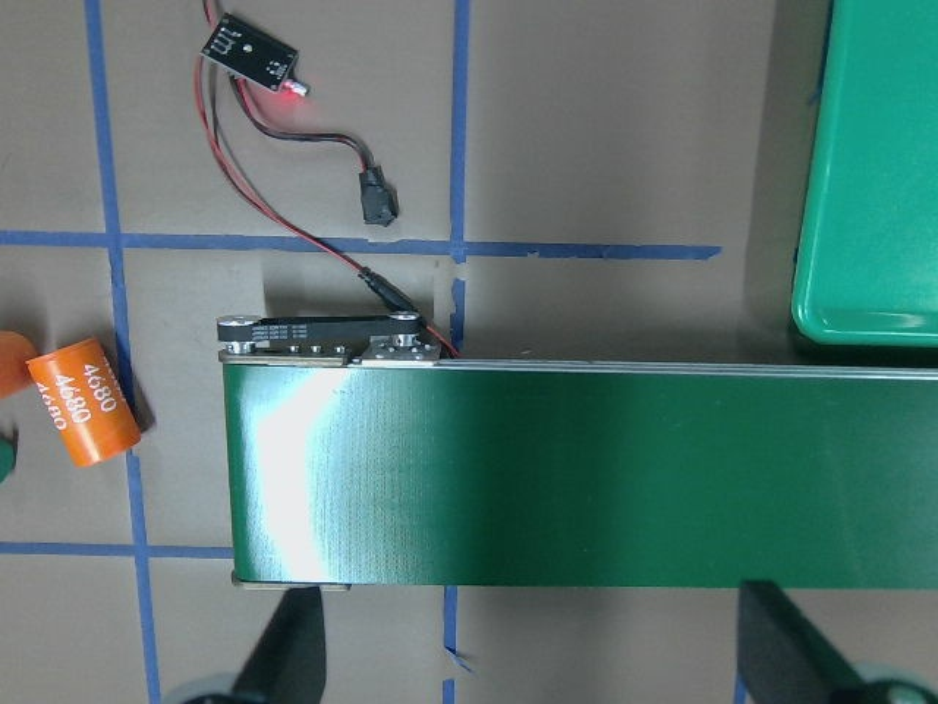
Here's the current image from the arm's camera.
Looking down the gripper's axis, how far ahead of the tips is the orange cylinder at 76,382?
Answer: 294 mm
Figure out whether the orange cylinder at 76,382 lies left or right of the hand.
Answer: Left
